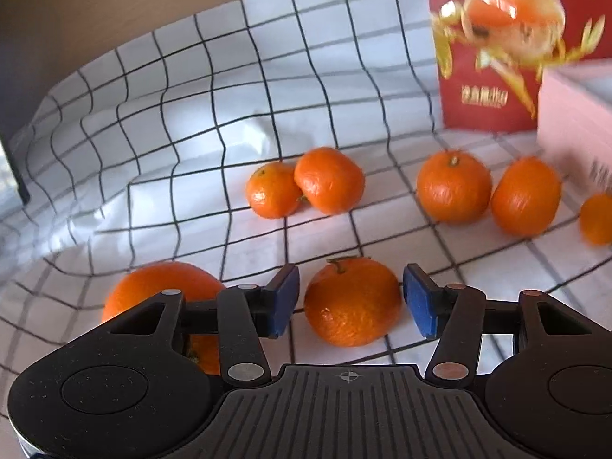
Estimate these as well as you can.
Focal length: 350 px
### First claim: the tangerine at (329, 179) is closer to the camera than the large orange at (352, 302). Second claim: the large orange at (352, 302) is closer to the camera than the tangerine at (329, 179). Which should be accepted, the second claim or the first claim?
the second claim

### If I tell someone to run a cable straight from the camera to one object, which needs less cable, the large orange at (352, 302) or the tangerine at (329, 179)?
the large orange

